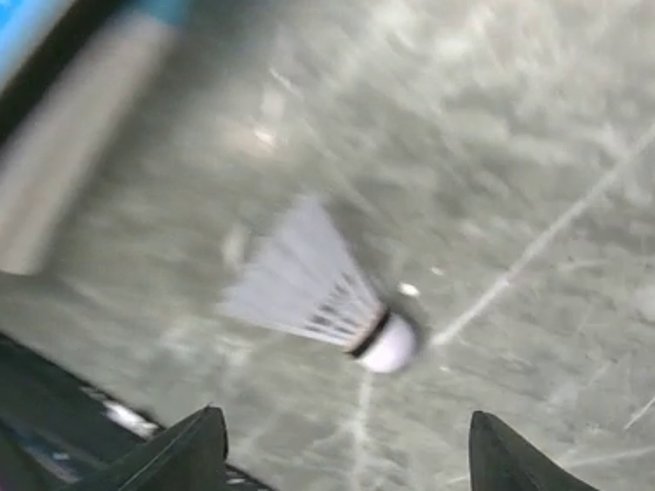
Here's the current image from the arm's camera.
(1) For the next grasp on the white shuttlecock near (x=303, y=284), shift left or shift right?
Solution: left
(2) Robot self-check: advance 5 centimetres in gripper direction; still short of the white shuttlecock near (x=303, y=284)? Yes or no?
Solution: yes
